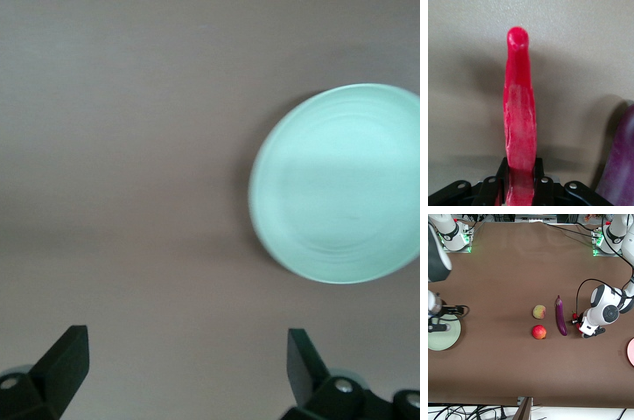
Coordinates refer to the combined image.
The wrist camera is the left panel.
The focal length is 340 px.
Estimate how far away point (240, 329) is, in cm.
44.5
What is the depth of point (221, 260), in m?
0.418
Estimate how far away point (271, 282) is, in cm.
42.6
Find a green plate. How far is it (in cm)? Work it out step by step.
Position in the image: (355, 182)
Edges: (354, 84), (354, 282)
Size in pixels = 282 − 84 = 198 px
Actual size ≈ 22.5 cm
Distance = focal length × actual size ÷ size in pixels = 340 × 22.5 ÷ 198 = 38.6 cm
